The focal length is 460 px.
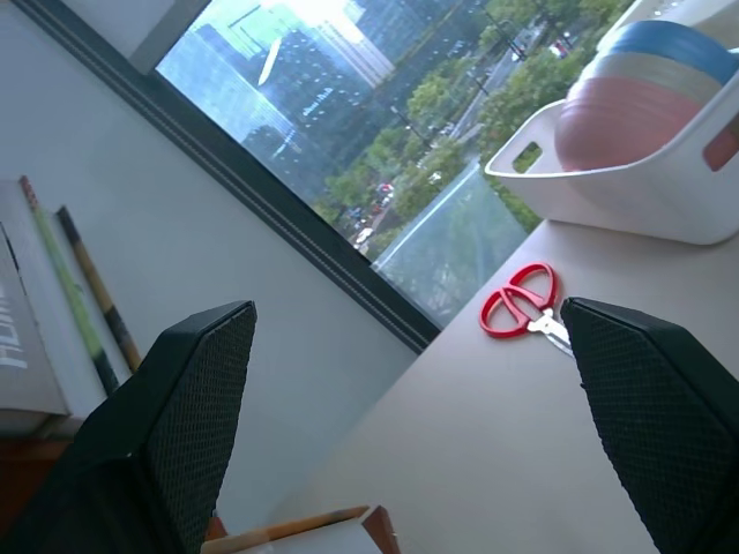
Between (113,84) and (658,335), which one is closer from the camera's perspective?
(658,335)

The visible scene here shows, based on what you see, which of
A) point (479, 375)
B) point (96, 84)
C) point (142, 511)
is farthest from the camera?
point (96, 84)

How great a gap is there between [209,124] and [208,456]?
2.544 ft

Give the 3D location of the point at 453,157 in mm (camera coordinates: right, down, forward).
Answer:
(159, -233, 868)

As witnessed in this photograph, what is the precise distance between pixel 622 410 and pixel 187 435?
73 millimetres

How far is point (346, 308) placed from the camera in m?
0.802

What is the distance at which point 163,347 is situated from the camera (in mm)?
74

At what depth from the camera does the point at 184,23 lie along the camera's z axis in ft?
2.284

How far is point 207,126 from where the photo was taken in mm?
751

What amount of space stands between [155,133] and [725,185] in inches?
29.53

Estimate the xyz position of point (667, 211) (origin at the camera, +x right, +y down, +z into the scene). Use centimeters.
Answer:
(20.3, -4.6, 30.6)

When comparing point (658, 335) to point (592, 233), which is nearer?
point (658, 335)

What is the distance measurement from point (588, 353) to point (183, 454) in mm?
79

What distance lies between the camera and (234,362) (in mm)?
88

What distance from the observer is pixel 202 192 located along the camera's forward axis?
0.748 metres

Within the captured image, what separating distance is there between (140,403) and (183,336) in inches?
0.63

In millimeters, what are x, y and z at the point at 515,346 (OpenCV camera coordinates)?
(132, 62, 412)

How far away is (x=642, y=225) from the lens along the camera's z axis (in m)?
0.345

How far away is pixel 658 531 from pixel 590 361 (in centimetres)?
3.2

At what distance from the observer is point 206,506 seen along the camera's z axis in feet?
0.240

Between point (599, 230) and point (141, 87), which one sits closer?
point (599, 230)

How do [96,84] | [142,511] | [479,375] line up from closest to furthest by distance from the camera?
[142,511]
[479,375]
[96,84]

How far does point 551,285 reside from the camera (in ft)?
1.371
